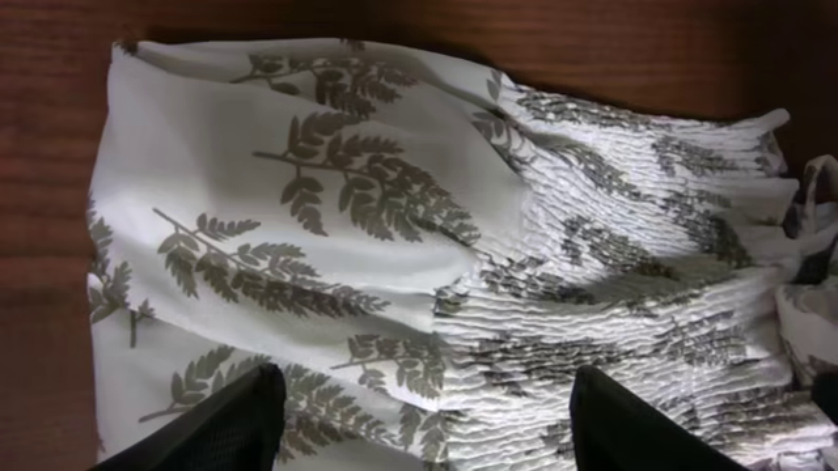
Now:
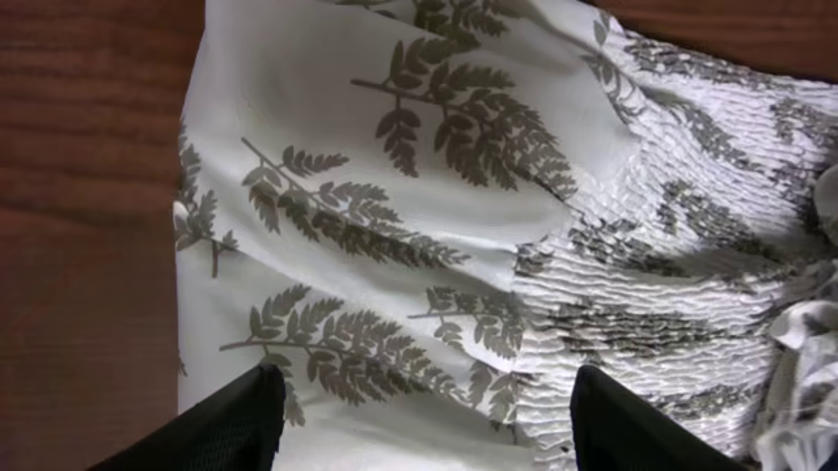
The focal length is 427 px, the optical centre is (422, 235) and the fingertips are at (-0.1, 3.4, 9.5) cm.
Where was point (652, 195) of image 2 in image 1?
[554, 232]
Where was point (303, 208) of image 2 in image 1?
[222, 270]
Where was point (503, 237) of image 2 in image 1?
[418, 283]
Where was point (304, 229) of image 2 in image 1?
[223, 291]
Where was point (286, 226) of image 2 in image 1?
[204, 290]
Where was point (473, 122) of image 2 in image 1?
[374, 182]
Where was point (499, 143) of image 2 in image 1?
[400, 199]
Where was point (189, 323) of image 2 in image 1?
[106, 397]
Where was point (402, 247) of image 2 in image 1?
[325, 299]
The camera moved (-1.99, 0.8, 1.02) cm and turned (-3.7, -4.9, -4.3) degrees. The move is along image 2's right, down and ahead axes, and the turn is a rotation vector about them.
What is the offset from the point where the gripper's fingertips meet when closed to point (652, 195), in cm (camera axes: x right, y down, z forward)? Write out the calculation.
In image 1: (554, 232)
Lens distortion: small
Corrected for the turn = (554, 232) rotated by (3.7, 4.9, 4.3) degrees = (596, 216)
Disparity in x = 596 - 652 = -56 px
Pixels from centre = 596 - 422 = 174 px
Depth = (focal length * move right - pixels from centre * move ahead) / disparity = (427 * (-1.99) - 174 * 1.02) / (-56) = (-849.73 - 177.48) / (-56) = -1027.21 / (-56) = 18.3 cm
Right of the camera = (x - centre x) * depth / focal length = (652 - 422) * 18.3 / 427 = 9.9 cm
Down from the camera = (y - centre y) * depth / focal length = (195 - 235) * 18.3 / 427 = -1.7 cm
From the fingertips = (right, down, depth) - fingertips = (9.9, -1.7, 18.3) - (-0.1, 3.4, 9.5) = (10.0, -5.1, 8.8) cm
Between the fingers? no
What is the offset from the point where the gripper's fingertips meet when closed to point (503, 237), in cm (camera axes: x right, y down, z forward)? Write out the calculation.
In image 1: (418, 283)
Lens distortion: small
Corrected for the turn = (418, 283) rotated by (3.7, 4.9, 4.3) degrees = (452, 256)
Disparity in x = 452 - 503 = -51 px
Pixels from centre = 452 - 422 = 30 px
Depth = (focal length * move right - pixels from centre * move ahead) / disparity = (427 * (-1.99) - 30 * 1.02) / (-51) = (-849.73 - 30.6) / (-51) = -880.33 / (-51) = 17.3 cm
Right of the camera = (x - centre x) * depth / focal length = (503 - 422) * 17.3 / 427 = 3.3 cm
Down from the camera = (y - centre y) * depth / focal length = (237 - 235) * 17.3 / 427 = 0.1 cm
From the fingertips = (right, down, depth) - fingertips = (3.3, 0.1, 17.3) - (-0.1, 3.4, 9.5) = (3.4, -3.3, 7.8) cm
Between the fingers? no
